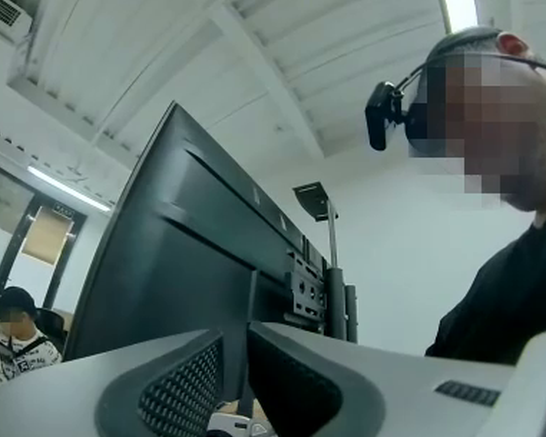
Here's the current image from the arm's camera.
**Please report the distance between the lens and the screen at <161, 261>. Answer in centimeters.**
25.2cm.

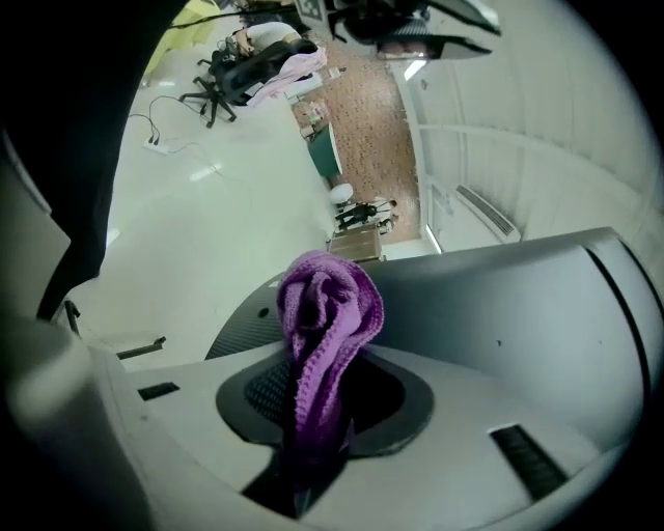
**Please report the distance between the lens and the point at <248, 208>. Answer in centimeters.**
133.0cm.

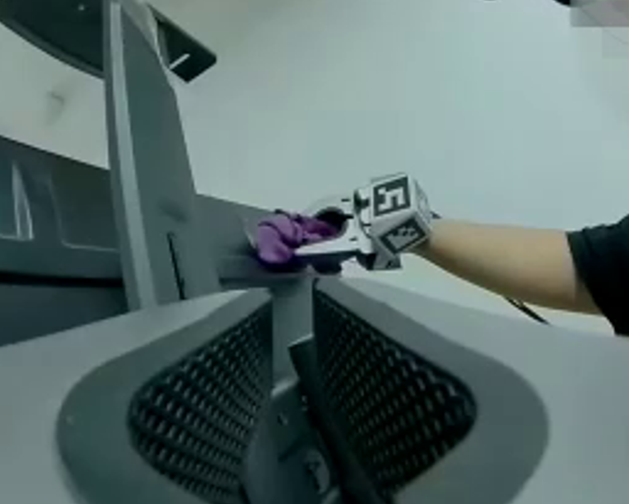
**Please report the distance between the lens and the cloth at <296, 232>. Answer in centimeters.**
50.8cm.

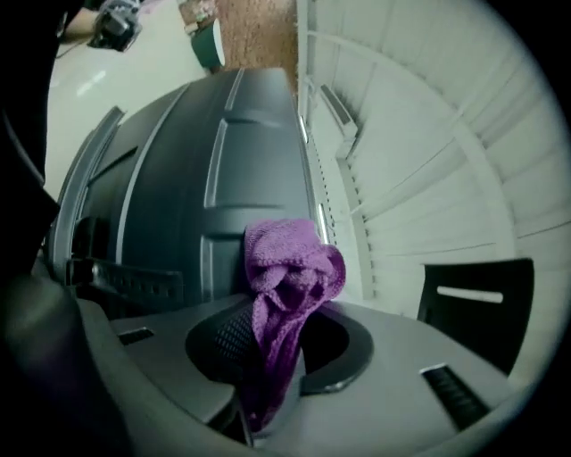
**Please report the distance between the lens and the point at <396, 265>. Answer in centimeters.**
121.9cm.

